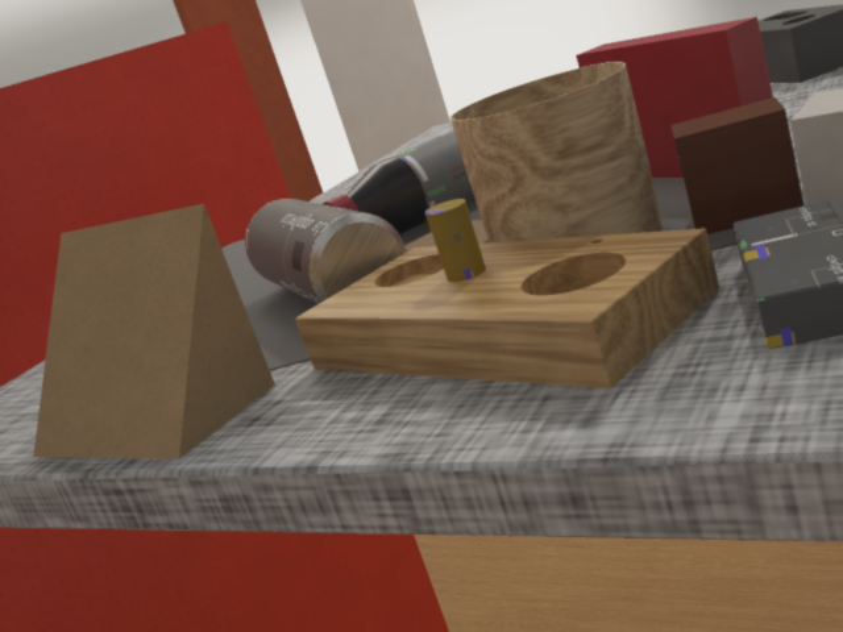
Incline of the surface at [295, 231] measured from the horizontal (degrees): 36 degrees
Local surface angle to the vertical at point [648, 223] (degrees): 2 degrees
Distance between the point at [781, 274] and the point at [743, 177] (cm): 12.0 cm
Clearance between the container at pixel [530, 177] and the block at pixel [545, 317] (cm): 0.8 cm
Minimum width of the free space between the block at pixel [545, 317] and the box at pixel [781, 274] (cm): 1.1 cm
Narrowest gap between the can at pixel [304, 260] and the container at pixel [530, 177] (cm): 4.2 cm
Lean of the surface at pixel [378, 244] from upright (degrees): 0 degrees
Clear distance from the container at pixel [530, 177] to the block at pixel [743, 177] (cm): 1.4 cm
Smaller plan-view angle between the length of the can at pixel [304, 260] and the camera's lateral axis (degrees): 64 degrees
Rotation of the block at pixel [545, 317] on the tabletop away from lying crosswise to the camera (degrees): 42 degrees
